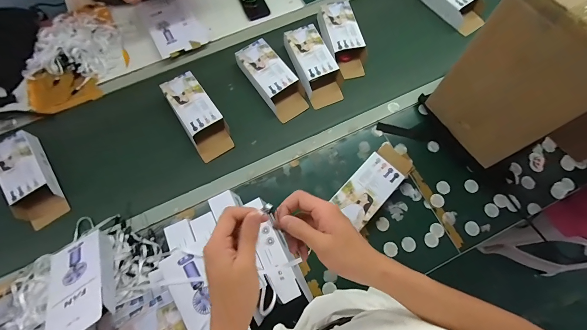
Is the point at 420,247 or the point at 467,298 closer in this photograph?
the point at 467,298

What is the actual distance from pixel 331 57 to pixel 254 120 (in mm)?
313

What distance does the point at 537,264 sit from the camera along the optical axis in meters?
1.209

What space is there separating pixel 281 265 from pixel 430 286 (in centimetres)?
33.9

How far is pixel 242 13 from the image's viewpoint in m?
0.922

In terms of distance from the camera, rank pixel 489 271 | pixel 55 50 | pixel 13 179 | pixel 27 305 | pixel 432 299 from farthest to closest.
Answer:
pixel 489 271 > pixel 55 50 > pixel 13 179 > pixel 27 305 > pixel 432 299

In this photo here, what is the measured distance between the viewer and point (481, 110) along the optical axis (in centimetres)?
60.1

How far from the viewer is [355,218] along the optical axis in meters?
0.650

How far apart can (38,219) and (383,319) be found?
841 millimetres

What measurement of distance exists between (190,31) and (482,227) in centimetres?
98.9

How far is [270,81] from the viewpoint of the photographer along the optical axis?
0.778 m

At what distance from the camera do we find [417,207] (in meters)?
0.710

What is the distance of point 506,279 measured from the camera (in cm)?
132.5

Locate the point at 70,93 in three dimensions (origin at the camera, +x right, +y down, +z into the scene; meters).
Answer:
(-0.662, -0.214, 0.831)

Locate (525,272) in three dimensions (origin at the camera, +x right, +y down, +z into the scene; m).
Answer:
(1.070, 0.498, 1.287)

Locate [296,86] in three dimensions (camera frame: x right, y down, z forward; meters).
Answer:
(0.009, -0.224, 0.793)

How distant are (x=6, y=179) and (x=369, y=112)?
3.121ft

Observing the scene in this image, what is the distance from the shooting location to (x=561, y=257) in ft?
3.674

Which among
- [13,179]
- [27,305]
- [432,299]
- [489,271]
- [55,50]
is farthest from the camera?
[489,271]

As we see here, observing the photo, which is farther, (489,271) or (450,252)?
(489,271)

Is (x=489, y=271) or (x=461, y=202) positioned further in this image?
(x=489, y=271)

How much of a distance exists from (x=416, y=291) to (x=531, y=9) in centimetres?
45.7

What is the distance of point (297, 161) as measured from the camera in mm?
748
